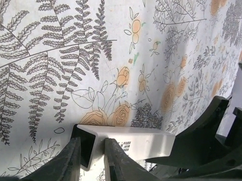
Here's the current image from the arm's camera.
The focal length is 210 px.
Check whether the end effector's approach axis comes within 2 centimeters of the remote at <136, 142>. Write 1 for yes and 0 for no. 0
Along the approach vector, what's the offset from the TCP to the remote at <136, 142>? I'd say 2.0 centimeters.
